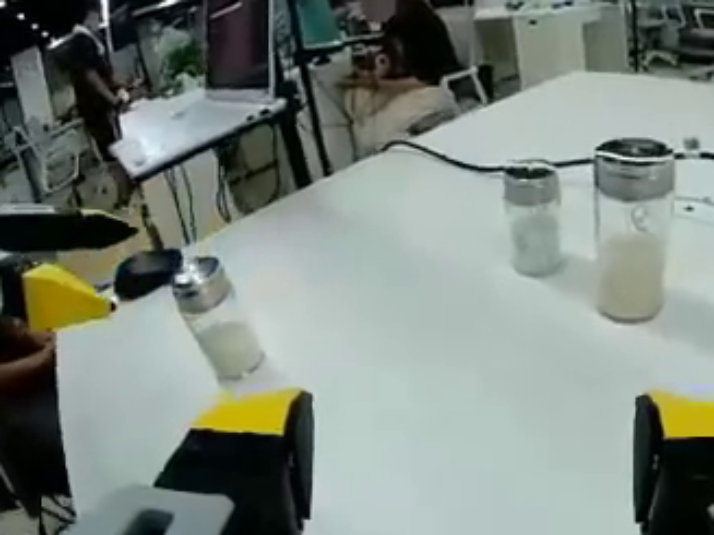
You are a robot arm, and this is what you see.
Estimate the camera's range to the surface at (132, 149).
That's 70.9 centimeters.
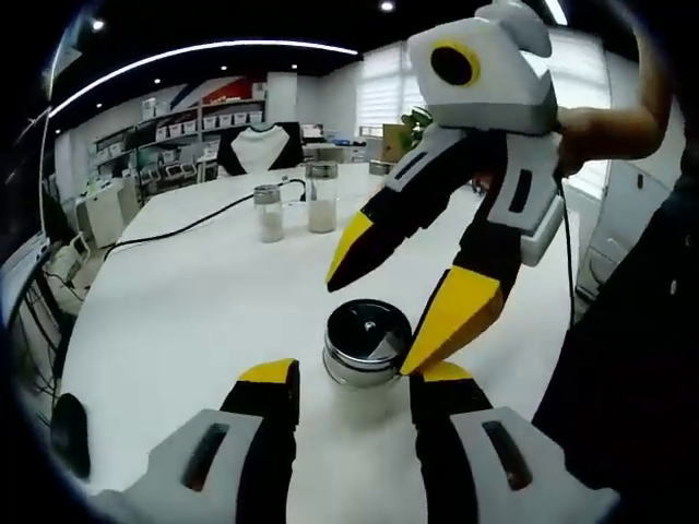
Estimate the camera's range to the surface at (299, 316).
That's 23.0 centimeters.
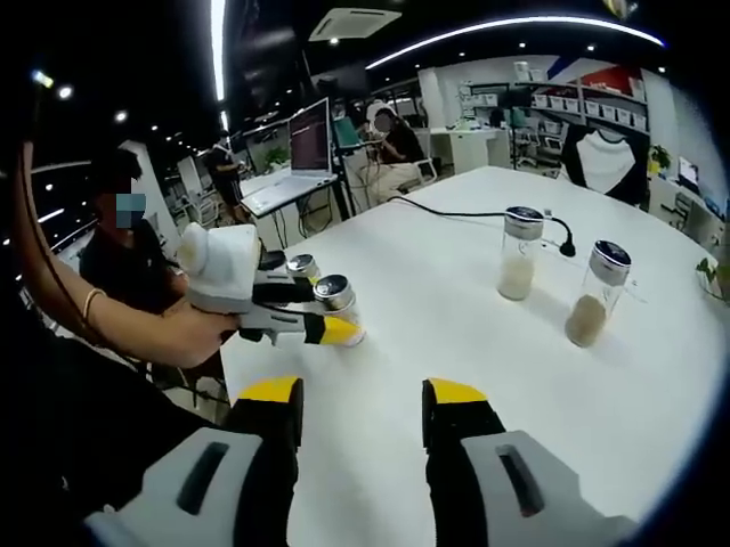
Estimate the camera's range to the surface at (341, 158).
That's 178.2 centimeters.
